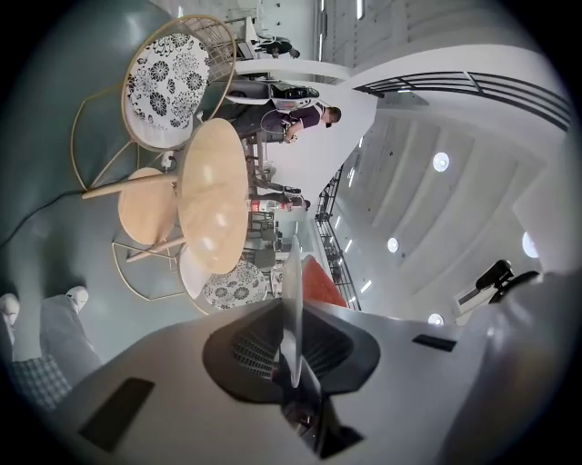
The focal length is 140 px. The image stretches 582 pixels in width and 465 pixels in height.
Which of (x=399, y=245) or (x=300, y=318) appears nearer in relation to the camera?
(x=300, y=318)

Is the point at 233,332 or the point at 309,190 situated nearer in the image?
the point at 233,332

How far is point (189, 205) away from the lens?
0.261 metres

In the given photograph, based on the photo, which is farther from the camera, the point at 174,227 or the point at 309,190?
the point at 309,190

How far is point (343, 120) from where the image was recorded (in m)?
2.869

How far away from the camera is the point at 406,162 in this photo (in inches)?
146.96

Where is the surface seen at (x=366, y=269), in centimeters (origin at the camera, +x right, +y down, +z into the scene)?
(329.9, 158.8, 526.9)

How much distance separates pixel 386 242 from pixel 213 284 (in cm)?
619.3

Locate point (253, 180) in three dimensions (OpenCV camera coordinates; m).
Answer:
(-0.624, -0.904, 2.265)

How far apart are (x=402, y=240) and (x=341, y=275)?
111.22 inches

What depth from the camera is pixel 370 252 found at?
5.418 m

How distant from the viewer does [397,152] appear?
3911mm

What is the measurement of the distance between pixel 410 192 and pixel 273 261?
523.8cm

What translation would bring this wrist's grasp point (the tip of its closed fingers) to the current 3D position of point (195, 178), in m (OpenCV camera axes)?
(-0.226, -0.179, 0.164)

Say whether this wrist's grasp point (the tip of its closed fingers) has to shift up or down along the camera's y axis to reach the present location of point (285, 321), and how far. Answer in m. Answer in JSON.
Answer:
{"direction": "down", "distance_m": 0.020}

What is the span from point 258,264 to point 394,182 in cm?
567.1

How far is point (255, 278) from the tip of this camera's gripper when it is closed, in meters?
0.822

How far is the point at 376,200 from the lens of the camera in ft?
17.938

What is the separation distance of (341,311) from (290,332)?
0.047m

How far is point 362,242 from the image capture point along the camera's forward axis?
5.878m

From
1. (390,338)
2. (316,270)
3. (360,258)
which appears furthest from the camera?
(360,258)

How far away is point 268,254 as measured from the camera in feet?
8.187

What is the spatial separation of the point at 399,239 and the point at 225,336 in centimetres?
616.3

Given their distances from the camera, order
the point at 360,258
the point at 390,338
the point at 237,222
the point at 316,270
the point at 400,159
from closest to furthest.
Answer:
the point at 390,338, the point at 316,270, the point at 237,222, the point at 400,159, the point at 360,258

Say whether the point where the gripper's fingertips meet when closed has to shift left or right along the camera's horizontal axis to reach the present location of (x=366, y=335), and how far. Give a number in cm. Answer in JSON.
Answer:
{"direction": "right", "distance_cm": 3.0}

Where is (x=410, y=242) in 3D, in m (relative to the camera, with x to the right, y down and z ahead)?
(4.394, 0.364, 4.013)

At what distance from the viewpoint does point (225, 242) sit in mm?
471
